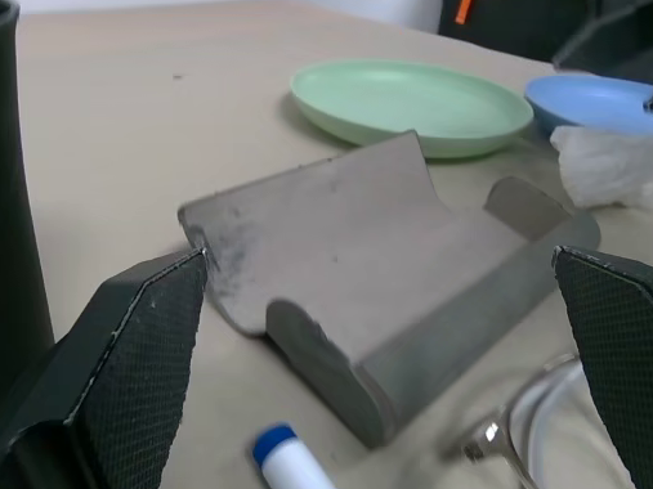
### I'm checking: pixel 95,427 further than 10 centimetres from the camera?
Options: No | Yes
No

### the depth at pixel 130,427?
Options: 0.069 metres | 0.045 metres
0.069 metres

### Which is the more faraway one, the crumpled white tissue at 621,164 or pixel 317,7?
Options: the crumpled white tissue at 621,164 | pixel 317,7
pixel 317,7

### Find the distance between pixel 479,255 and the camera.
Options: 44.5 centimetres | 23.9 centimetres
23.9 centimetres

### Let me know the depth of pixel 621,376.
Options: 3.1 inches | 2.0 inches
3.1 inches

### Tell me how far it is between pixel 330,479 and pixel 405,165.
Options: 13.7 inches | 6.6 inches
6.6 inches

